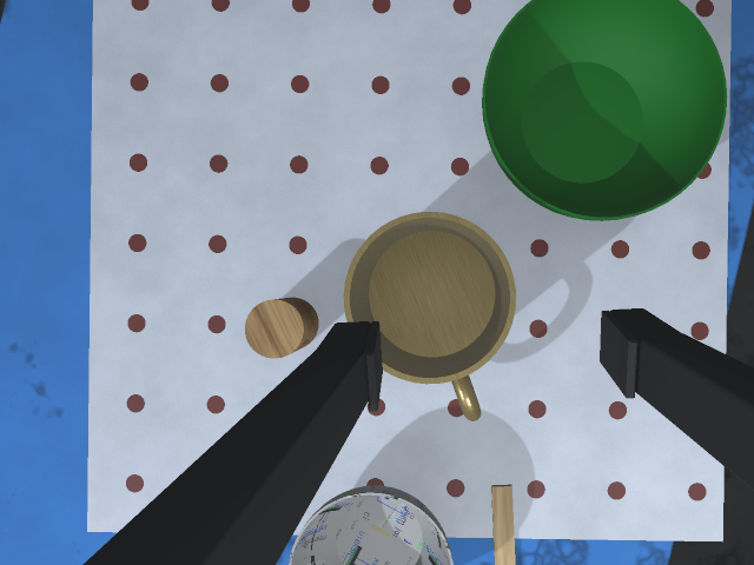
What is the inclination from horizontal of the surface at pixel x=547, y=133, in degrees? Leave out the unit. 0
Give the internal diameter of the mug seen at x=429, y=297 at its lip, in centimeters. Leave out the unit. 8
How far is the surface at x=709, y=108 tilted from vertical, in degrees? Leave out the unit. 11
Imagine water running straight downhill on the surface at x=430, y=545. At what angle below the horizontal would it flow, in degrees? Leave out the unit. 57
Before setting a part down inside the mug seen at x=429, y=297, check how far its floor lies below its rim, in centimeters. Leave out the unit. 9
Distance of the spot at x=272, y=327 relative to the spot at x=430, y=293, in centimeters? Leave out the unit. 11
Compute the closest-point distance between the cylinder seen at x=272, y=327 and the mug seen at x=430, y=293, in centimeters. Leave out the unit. 3
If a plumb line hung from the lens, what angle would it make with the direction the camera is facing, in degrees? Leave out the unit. 6
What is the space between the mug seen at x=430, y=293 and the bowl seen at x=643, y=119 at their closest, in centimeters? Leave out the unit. 4
